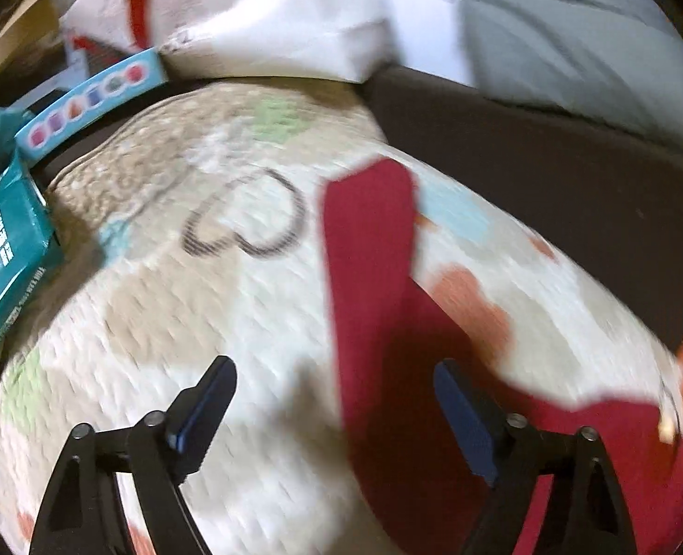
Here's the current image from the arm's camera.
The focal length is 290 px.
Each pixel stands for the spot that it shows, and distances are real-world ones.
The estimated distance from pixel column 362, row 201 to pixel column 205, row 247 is 12.9 centimeters.
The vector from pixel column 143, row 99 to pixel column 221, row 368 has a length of 33.8 centimeters.
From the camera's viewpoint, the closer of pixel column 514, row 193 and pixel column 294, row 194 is pixel column 294, row 194.
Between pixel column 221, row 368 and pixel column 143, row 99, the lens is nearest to pixel column 221, row 368.
